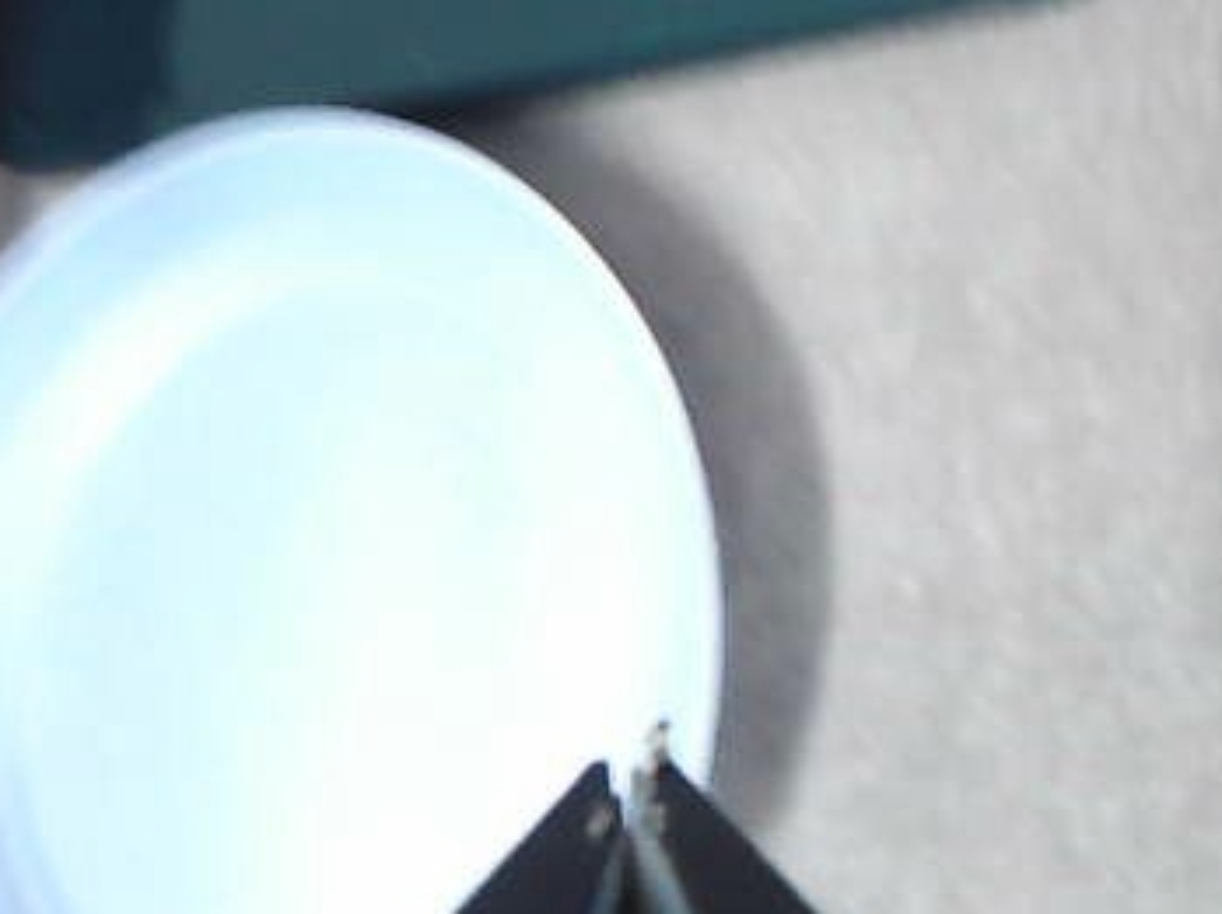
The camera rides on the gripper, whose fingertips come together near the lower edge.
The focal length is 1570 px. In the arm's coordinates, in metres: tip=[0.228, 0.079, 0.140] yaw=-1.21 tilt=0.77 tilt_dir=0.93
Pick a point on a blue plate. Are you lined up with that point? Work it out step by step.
Blue plate: at (257, 611)
Going straight down, the gripper lands at: (1037, 897)
Gap right in the image: about -0.149 m
Gap up in the image: about 0.054 m
Image right, in the arm's axes = (cos(yaw), sin(yaw)) = (cos(-1.21), sin(-1.21)) = (0.353, -0.936)
Image up, in the arm's axes = (-sin(yaw), cos(yaw)) = (0.936, 0.353)
Move = gap right * image right + gap up * image up = -0.149 * (0.353, -0.936) + 0.054 * (0.936, 0.353) = (-0.002, 0.159) m
New position = tip + move = (0.228, 0.079) + (-0.002, 0.159) = (0.226, 0.238) m
Distance to move = sqrt((-0.002)^2 + 0.159^2) = 0.159 m
Lined up (within 0.02 m)? 0.159 >= 0.02, so no
